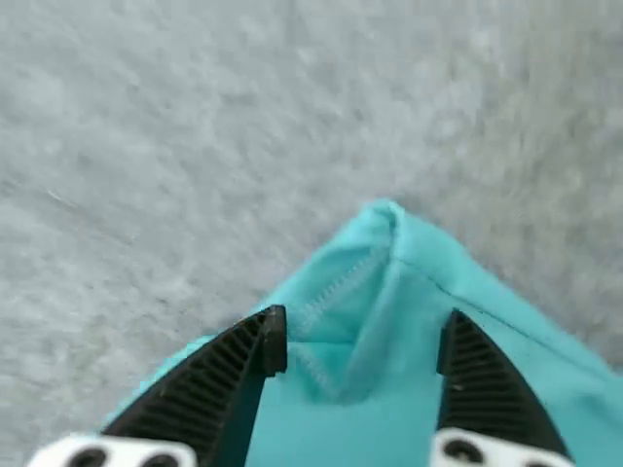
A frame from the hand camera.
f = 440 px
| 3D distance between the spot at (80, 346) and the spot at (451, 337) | 117 mm |
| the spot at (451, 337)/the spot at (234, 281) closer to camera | The spot at (451, 337) |
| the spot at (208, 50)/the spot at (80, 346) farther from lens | The spot at (80, 346) |
